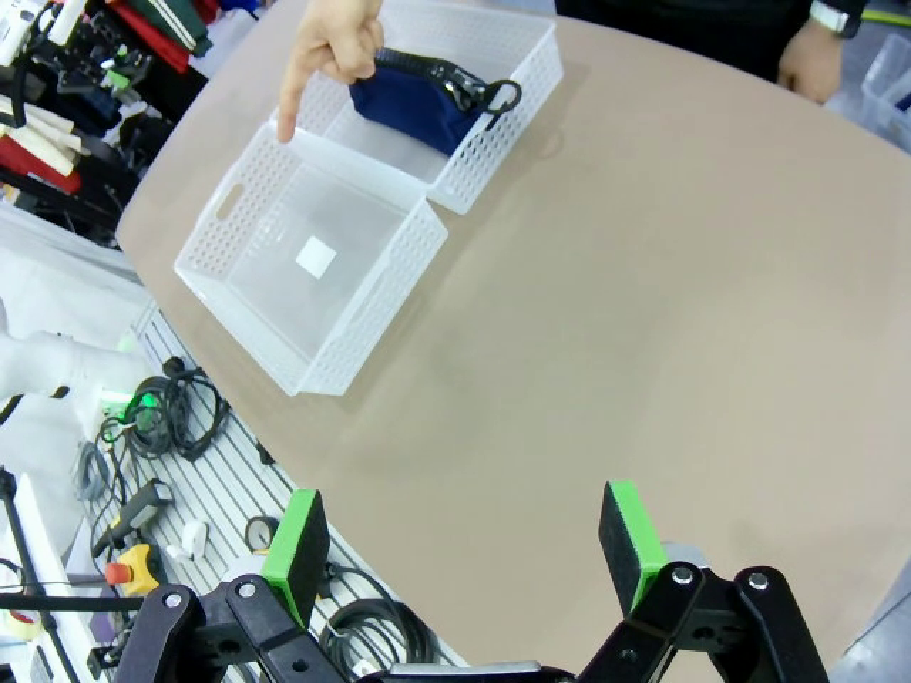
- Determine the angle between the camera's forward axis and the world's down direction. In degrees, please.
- 29 deg.
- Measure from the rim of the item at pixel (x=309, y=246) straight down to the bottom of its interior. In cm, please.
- 7.1 cm.
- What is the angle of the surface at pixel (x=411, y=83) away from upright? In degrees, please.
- 11 deg.
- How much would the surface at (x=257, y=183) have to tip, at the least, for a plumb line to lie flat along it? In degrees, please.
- 11 deg.
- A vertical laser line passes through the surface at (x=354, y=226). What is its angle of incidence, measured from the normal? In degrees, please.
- 1 deg.
